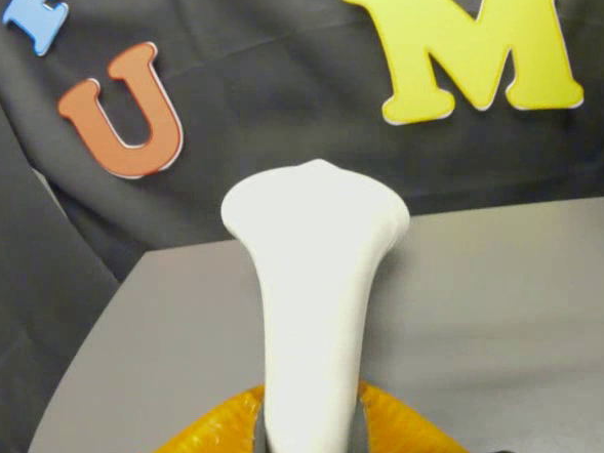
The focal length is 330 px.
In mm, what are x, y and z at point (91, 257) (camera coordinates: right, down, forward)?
(-547, 79, 729)

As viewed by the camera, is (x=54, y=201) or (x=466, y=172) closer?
(x=466, y=172)

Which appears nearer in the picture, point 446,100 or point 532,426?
point 532,426

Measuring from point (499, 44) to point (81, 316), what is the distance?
1.086 m

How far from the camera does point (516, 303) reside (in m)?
0.195

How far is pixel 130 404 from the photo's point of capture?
0.199 meters

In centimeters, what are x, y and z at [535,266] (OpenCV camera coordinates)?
(18.7, 3.3, 21.5)

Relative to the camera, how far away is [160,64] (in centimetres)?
44.1

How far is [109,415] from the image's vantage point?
0.625 ft

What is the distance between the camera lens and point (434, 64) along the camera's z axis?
408mm

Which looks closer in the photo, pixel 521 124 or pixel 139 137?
pixel 521 124

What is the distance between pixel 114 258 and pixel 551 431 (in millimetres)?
847

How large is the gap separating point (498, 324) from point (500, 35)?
471mm

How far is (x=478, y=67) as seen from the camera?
0.387m

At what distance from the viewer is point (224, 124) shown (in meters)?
0.504

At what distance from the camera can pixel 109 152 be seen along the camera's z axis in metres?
0.543

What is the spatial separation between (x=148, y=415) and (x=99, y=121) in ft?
1.867
